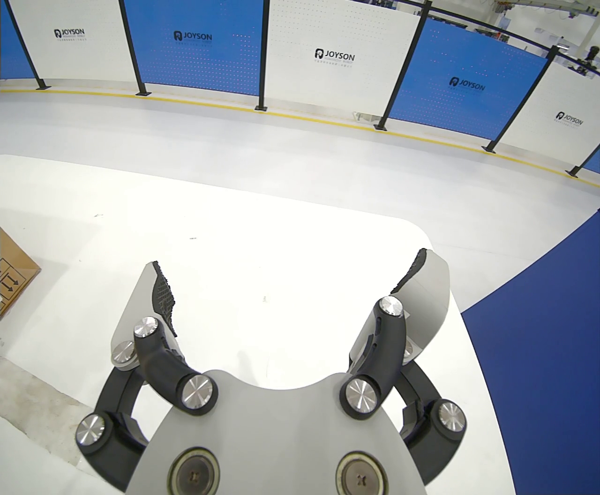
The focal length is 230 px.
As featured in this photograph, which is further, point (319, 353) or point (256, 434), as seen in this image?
point (319, 353)

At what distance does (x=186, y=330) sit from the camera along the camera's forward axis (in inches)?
11.12

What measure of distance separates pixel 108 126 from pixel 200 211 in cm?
229.9

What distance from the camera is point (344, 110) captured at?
251.4cm

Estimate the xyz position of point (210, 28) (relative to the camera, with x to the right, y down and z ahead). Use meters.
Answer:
(-0.731, -2.116, 2.070)

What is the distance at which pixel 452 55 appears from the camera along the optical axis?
2.03 metres

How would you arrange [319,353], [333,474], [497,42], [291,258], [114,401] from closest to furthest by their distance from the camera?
[333,474] → [114,401] → [319,353] → [291,258] → [497,42]

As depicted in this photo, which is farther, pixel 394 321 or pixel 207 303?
pixel 207 303

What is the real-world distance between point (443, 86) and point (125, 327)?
327.4cm

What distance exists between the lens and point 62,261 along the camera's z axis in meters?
0.32

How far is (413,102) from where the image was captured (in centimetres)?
237.5

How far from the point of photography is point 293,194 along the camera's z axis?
1573 millimetres

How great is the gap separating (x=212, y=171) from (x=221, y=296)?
5.007 ft

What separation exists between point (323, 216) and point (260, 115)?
2400mm

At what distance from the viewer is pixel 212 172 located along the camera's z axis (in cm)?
163.7

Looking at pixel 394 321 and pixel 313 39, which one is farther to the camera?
pixel 313 39

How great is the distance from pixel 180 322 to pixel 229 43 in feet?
9.37

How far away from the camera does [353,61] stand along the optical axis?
2167 millimetres

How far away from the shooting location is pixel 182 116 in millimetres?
2195

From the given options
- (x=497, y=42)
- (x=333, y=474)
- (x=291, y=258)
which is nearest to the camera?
(x=333, y=474)

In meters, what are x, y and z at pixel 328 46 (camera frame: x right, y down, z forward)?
(0.424, -1.961, 2.104)

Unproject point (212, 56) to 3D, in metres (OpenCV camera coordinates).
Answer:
(-0.761, -1.962, 2.241)

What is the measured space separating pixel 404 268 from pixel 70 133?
8.763 feet
